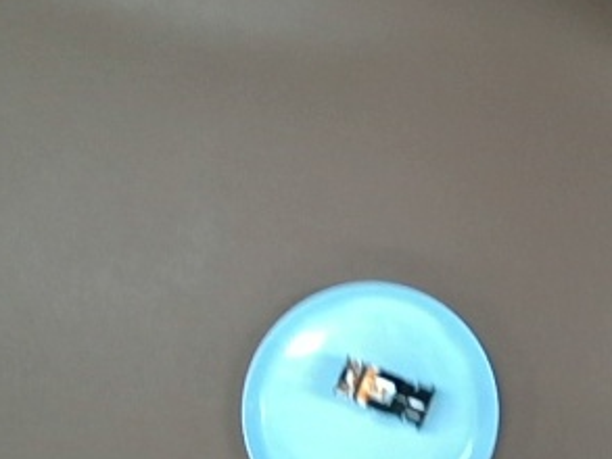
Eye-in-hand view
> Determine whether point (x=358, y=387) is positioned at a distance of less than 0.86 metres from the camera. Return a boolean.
true
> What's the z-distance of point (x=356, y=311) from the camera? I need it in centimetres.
59.9 centimetres
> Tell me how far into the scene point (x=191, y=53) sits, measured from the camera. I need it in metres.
0.652 metres
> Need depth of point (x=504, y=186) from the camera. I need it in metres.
0.615 metres
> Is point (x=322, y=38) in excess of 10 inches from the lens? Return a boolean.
true
